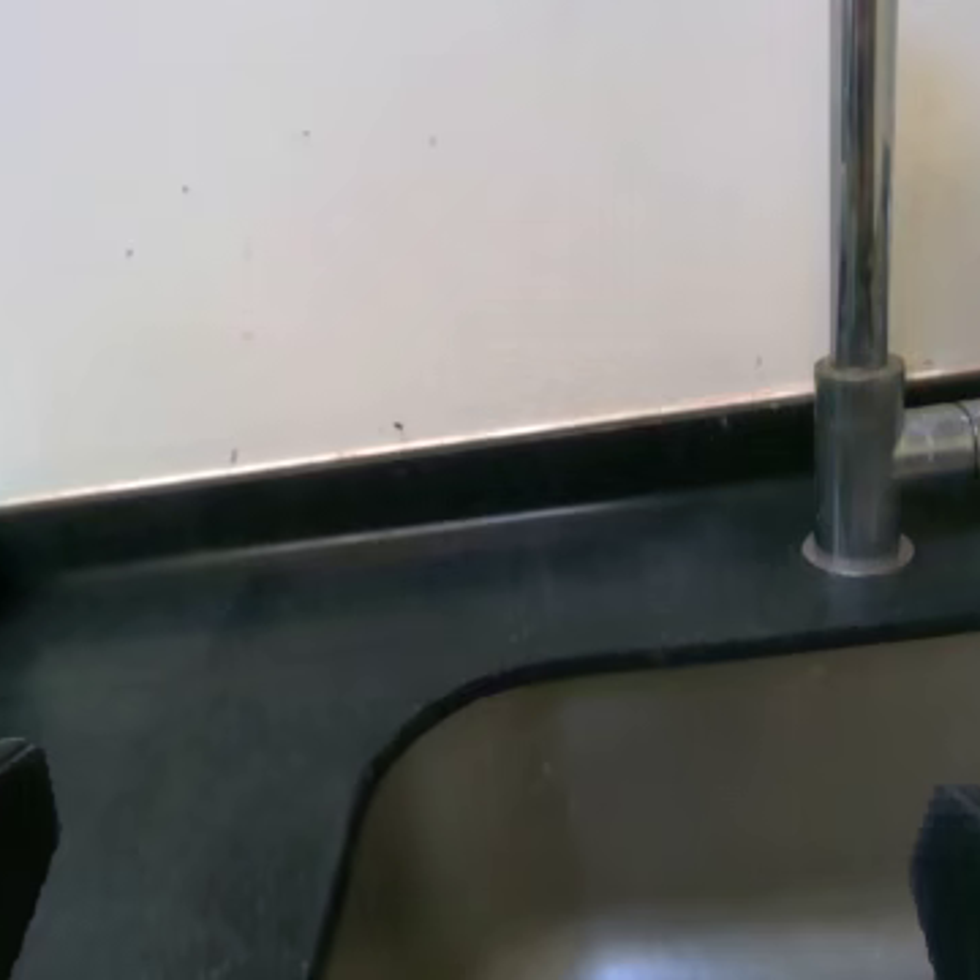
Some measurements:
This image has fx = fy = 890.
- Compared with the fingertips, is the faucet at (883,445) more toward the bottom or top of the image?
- top
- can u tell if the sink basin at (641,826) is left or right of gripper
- right
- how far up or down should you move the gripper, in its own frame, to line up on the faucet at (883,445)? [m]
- down 0.079 metres
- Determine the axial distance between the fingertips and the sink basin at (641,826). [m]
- ~0.213 metres
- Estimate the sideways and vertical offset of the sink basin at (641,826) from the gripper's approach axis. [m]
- right 0.066 metres, down 0.242 metres
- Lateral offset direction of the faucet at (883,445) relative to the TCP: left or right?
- right
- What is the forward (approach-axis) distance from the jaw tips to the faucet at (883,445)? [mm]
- ~269 millimetres
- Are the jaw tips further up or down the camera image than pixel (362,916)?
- up
